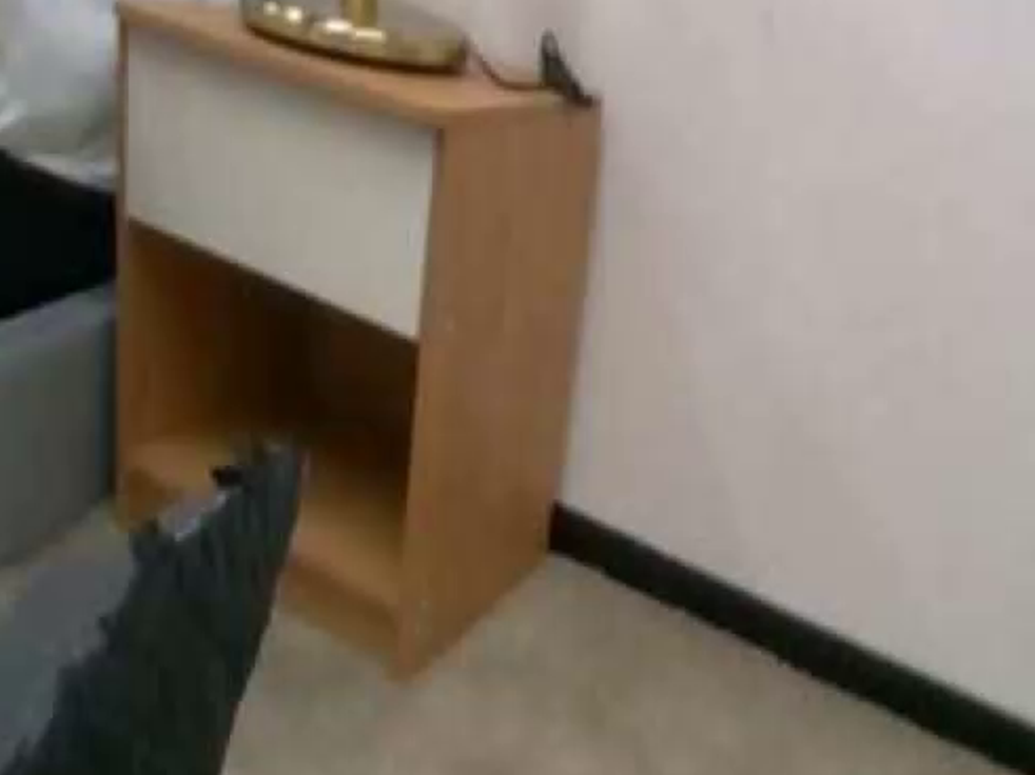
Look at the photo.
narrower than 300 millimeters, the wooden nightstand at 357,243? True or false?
False.
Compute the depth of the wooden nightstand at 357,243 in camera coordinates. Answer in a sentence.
The wooden nightstand at 357,243 has a depth from the camera of 96.2 centimeters.
